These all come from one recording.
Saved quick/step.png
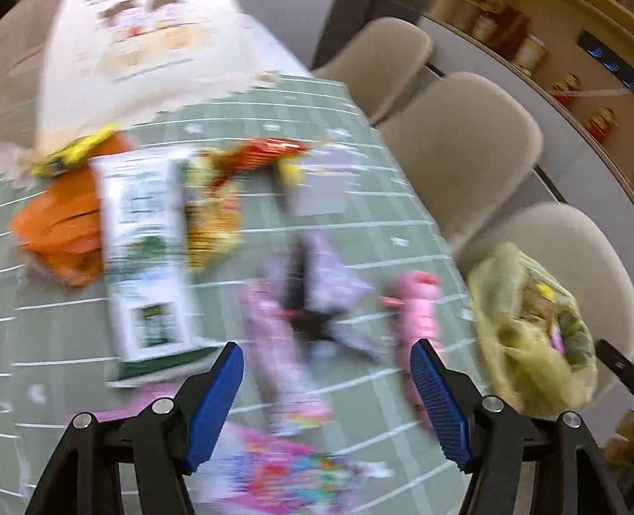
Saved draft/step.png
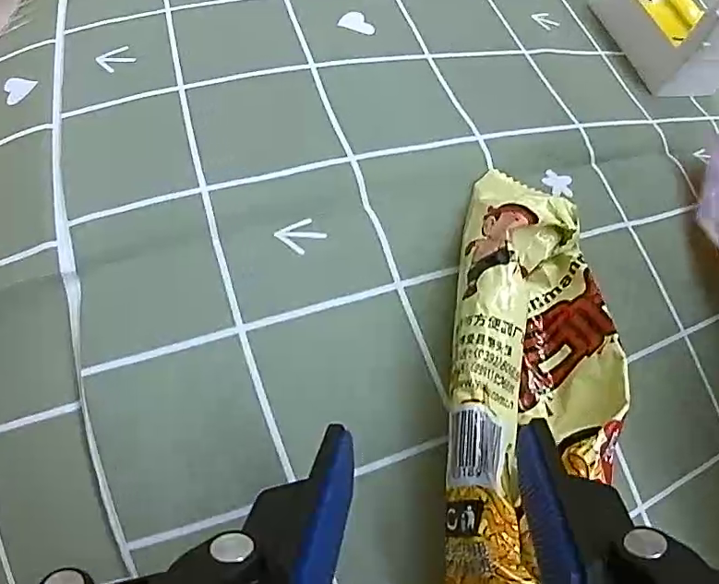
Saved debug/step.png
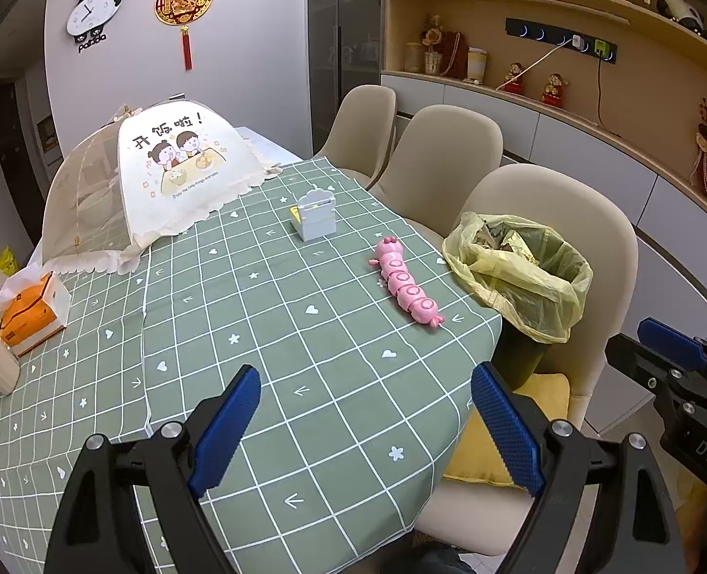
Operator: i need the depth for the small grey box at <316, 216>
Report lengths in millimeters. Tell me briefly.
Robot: Close to 437mm.
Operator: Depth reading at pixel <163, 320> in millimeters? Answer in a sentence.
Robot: That's 341mm.
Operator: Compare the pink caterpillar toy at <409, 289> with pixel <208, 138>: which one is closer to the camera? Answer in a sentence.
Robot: It's the pink caterpillar toy at <409, 289>.
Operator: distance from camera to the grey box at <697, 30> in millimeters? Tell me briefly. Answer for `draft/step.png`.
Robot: Depth: 205mm.
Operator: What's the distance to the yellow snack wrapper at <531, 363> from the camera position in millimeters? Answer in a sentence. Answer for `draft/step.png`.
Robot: The camera is 148mm from the yellow snack wrapper at <531, 363>.
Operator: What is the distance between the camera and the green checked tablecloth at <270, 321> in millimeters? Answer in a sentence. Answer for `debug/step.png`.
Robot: I'd say 343mm.
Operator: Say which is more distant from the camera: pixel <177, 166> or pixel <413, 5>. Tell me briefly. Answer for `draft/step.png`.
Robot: Farther: pixel <413, 5>
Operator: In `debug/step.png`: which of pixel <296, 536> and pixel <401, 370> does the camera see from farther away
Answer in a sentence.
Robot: The more distant is pixel <401, 370>.
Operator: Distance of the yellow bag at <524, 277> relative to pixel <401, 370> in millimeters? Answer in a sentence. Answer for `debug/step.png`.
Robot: I'd say 198mm.
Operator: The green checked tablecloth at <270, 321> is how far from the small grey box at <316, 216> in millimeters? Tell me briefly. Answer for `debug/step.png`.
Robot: About 179mm, straight-line.
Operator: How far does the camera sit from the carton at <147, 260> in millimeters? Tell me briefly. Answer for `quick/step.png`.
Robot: Roughly 165mm.
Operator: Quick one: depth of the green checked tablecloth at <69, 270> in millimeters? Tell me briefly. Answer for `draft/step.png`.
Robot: Estimated at 153mm.
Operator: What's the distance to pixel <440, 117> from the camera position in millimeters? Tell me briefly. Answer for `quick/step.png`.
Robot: 751mm from the camera.
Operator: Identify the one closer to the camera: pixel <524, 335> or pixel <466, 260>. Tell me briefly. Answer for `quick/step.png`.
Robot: Pixel <524, 335>.
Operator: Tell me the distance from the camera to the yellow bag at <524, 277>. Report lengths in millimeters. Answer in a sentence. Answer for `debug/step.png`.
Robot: It's roughly 336mm from the lens.
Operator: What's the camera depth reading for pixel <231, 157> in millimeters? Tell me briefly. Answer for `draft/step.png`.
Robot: Close to 179mm.
